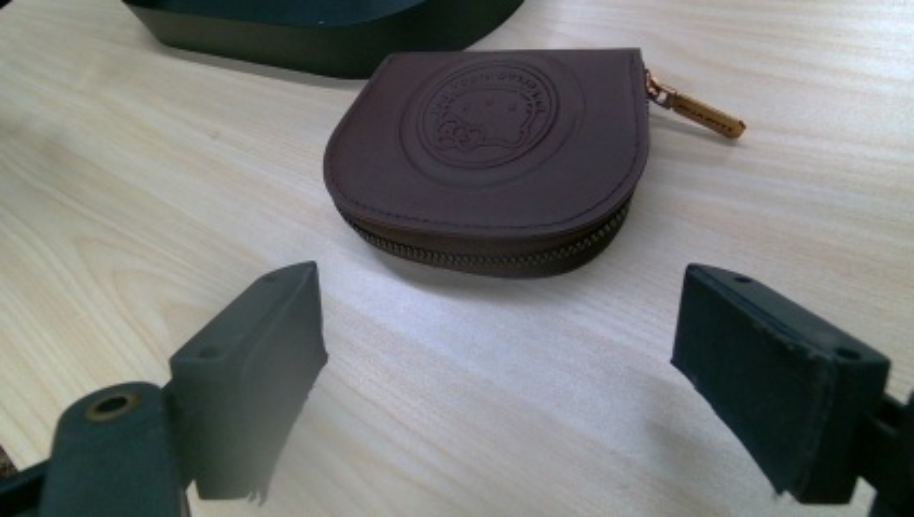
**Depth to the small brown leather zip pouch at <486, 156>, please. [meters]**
I'd estimate 0.149 m.

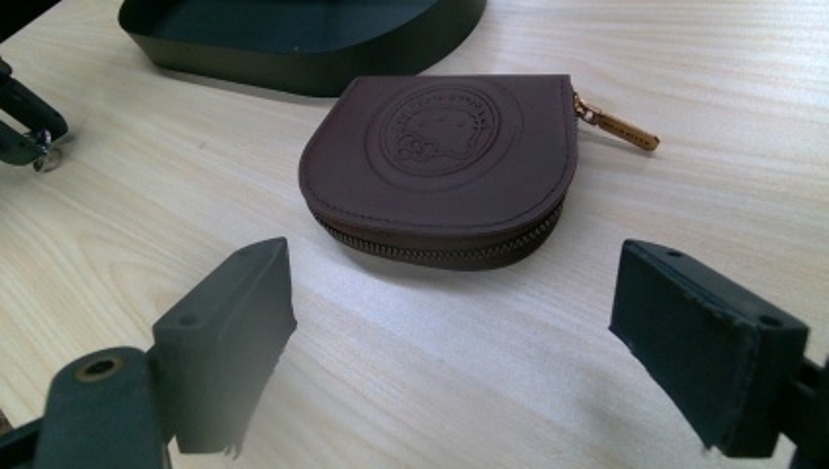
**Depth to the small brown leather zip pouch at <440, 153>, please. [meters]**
I'd estimate 0.160 m.

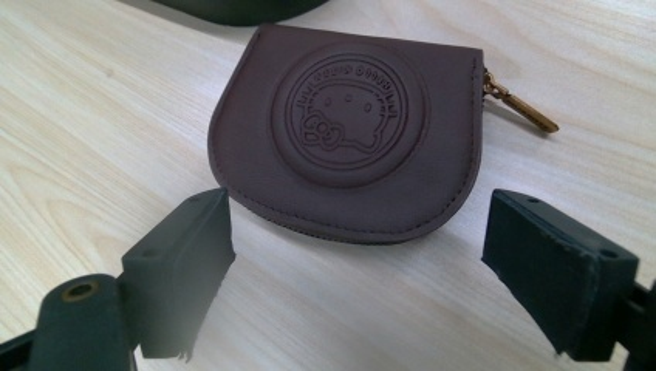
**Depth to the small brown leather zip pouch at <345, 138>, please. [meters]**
I'd estimate 0.130 m.

